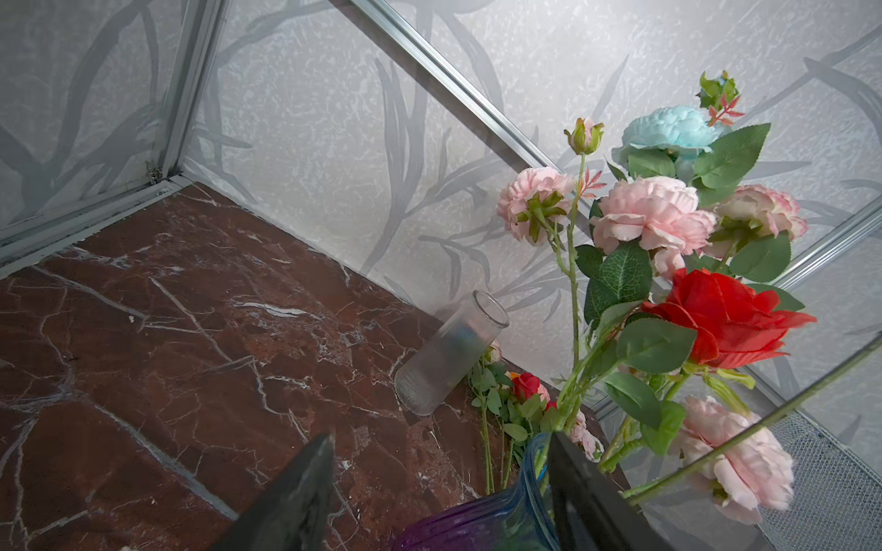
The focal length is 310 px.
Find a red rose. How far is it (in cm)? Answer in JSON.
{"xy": [712, 303], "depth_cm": 18.1}
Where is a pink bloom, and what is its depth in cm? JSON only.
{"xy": [650, 207], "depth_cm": 22.0}
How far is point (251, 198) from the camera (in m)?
0.603
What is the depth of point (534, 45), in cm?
51.3
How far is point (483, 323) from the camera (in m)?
0.427
